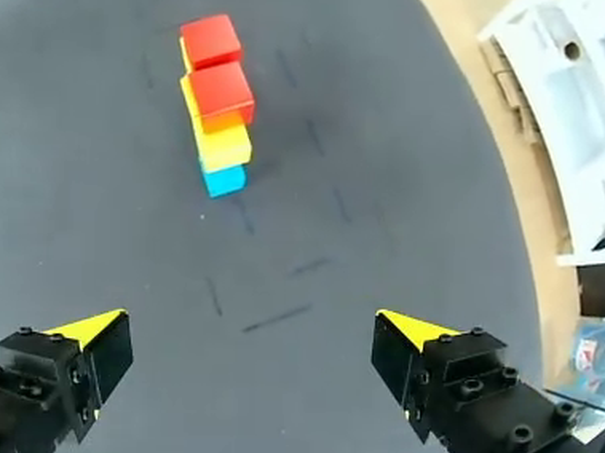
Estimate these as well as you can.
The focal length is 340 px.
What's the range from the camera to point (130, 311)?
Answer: 255 mm
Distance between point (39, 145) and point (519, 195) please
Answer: 1551 mm
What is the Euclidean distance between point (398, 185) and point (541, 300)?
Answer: 1392 mm
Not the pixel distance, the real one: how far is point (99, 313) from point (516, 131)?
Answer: 1617 mm
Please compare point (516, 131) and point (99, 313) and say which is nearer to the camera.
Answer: point (99, 313)
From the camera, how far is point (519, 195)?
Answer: 1235 mm
